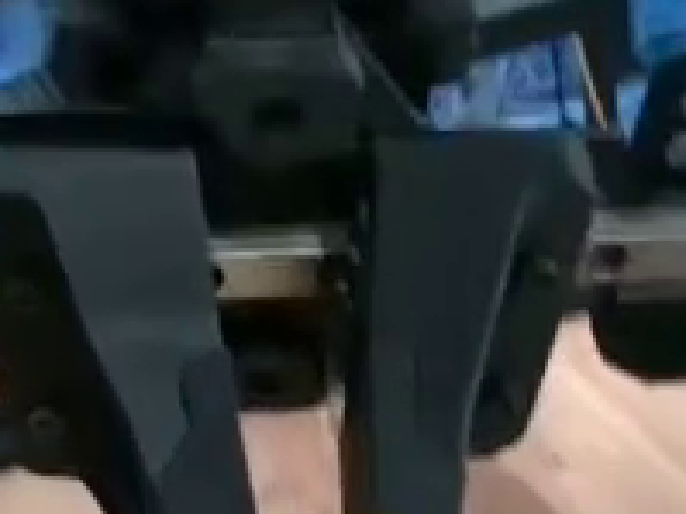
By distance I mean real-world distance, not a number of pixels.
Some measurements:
* **distance between the point at x=246, y=5 and the point at x=25, y=377:** 6.4 centimetres
* **range to the point at x=391, y=346:** 13.8 centimetres
* **Euclidean distance the point at x=391, y=346 to the point at x=101, y=136:** 5.3 centimetres
* **range delta the point at x=684, y=191 minus the point at x=25, y=377:** 2.7 centimetres
* **the point at x=377, y=505 camera depth:** 12.6 centimetres
* **depth to the point at x=101, y=136:** 15.8 centimetres
* **line length the point at x=377, y=505 to the point at x=580, y=153:** 7.9 centimetres
